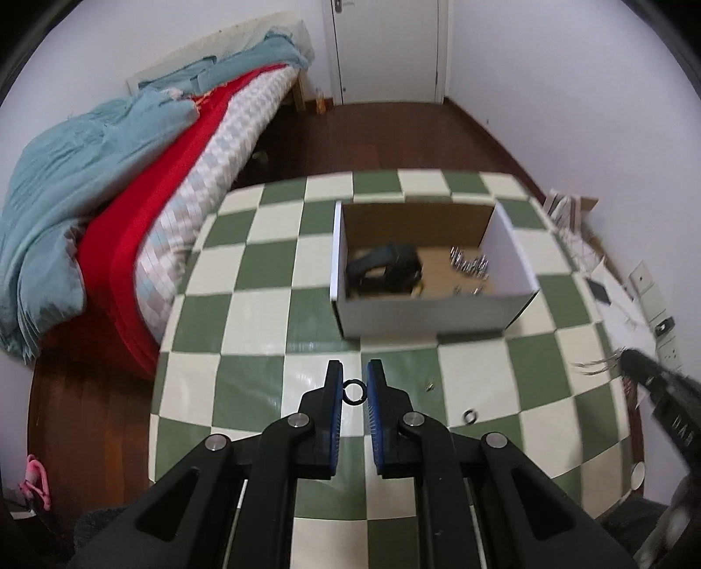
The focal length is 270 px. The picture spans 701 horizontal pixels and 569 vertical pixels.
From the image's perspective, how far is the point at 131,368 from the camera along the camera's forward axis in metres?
0.43

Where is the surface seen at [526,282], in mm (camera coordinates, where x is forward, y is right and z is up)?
(206, 157, 13)

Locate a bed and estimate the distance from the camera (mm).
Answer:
[145, 184], 407 mm

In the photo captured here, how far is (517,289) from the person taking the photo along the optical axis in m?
0.22

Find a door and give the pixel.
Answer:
(386, 48)

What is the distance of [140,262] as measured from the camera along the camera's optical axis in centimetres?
31.5

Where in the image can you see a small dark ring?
[354,391]

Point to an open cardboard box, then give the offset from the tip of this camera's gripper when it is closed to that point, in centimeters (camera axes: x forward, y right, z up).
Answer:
(421, 315), offset (9.0, 5.8, 1.9)

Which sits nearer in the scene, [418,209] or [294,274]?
[418,209]

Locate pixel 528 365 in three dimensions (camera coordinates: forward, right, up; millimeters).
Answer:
(227, 180, -70)

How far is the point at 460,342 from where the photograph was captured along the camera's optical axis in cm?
24.8

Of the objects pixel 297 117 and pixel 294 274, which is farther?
pixel 297 117

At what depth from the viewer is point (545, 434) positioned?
7.32 inches

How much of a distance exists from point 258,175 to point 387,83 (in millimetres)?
1380

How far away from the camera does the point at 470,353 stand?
24.1cm

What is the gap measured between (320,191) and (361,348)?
25.9 centimetres

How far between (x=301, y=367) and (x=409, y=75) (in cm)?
230.4

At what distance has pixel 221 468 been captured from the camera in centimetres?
5.1

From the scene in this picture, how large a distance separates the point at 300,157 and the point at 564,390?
1.47m

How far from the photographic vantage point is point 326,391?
0.09 m

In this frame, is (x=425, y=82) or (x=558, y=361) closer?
(x=558, y=361)
